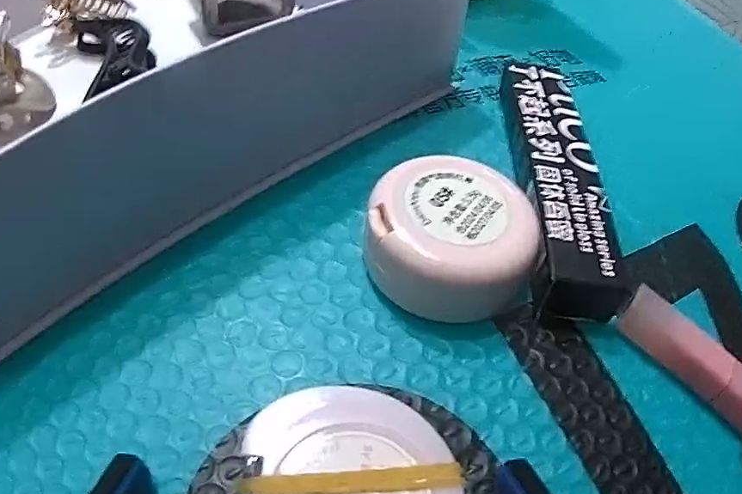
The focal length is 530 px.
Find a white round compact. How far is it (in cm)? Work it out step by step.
Pixel: (454, 238)
Edge pixels: (370, 200), (527, 278)
Size in pixels = sqrt((527 - 370)^2 + (278 - 200)^2) = 175 px
True size ≈ 4.7 cm
Distance from the camera = focal length * true size / size in pixels = 530 * 4.7 / 175 = 14.2 cm
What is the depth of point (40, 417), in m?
0.13
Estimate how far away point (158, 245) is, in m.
0.15
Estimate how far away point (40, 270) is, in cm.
12.8
